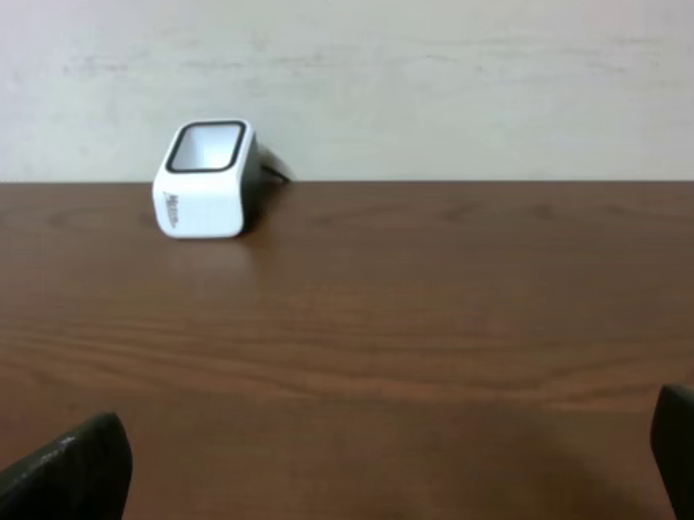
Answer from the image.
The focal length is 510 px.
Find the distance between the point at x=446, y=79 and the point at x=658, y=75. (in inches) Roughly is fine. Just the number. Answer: 9
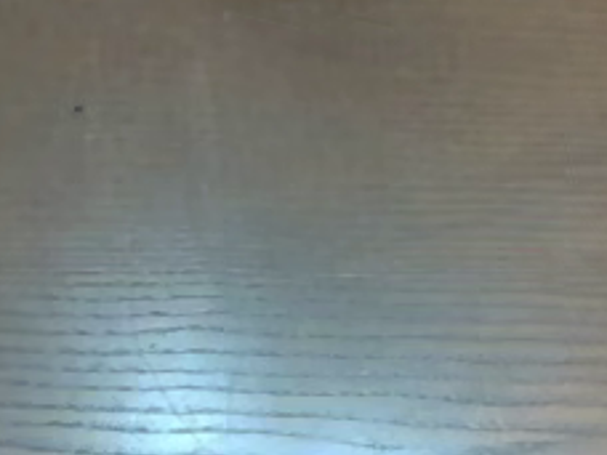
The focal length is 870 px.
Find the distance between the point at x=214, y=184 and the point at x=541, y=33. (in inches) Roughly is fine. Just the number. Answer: 5
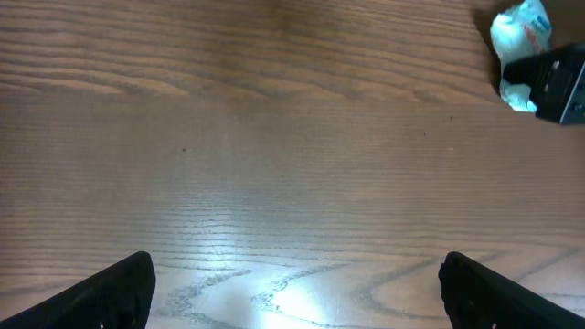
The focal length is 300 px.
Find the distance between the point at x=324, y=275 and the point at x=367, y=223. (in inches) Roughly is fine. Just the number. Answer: 3
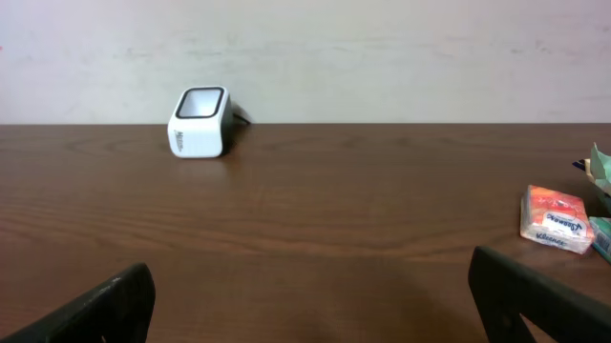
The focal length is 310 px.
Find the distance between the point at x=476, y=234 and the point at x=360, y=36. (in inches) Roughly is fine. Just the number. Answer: 14
